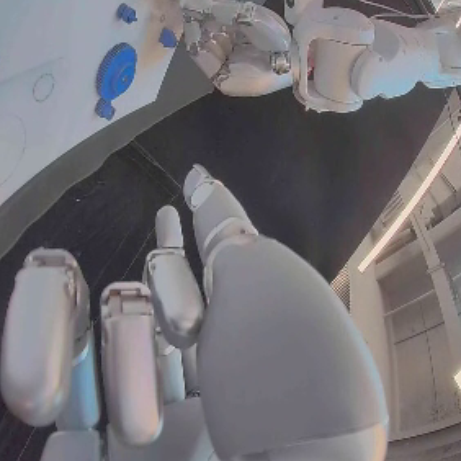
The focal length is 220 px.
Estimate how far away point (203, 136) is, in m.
0.968
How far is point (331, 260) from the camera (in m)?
1.260
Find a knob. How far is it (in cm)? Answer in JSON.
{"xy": [116, 72], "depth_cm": 19.9}
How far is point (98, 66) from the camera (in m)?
0.187
